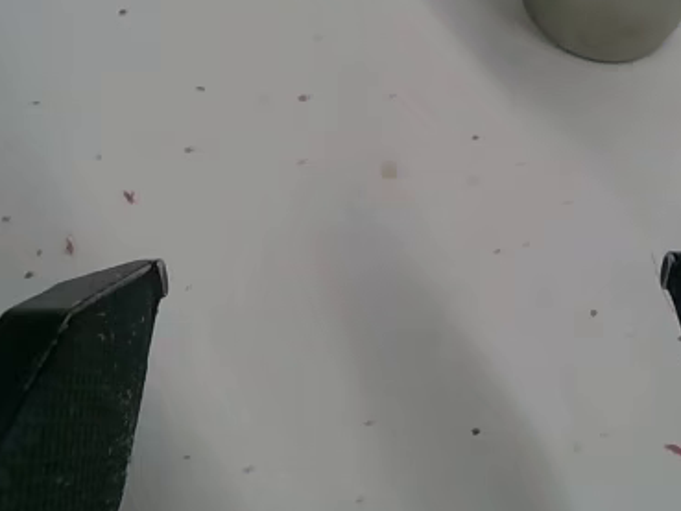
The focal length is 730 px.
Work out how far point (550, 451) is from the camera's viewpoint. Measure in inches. I'd estimate 6.3 in.
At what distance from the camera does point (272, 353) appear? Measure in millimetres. Estimated at 171 mm.
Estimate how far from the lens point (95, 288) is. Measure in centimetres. About 8.8 cm.
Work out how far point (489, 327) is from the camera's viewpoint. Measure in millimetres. Somewhere near 175 mm.
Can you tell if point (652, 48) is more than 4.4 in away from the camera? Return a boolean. true
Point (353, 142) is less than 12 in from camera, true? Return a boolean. true
